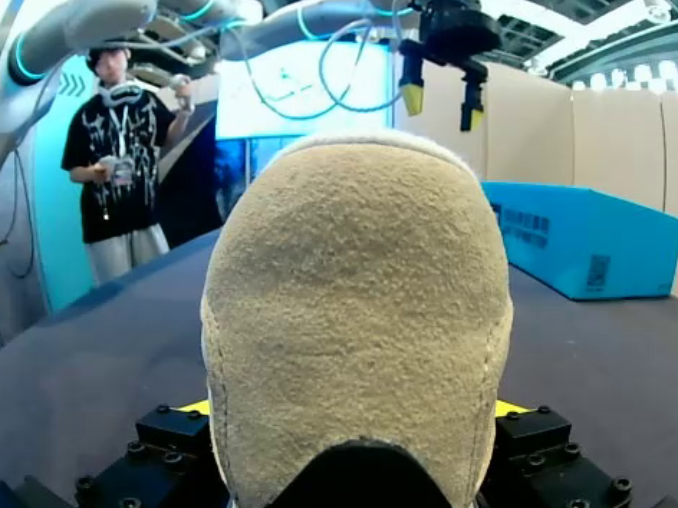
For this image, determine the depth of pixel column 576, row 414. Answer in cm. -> 11.9 cm
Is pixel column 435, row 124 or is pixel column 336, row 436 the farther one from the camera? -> Pixel column 435, row 124
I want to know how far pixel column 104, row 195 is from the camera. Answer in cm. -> 87.6 cm
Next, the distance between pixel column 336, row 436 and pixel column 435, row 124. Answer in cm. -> 209.2 cm
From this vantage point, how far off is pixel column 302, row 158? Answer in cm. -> 5.5 cm
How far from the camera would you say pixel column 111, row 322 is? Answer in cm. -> 23.6 cm
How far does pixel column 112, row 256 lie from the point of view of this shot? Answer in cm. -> 93.9 cm
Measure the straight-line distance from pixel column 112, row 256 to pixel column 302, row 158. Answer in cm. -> 124.4 cm
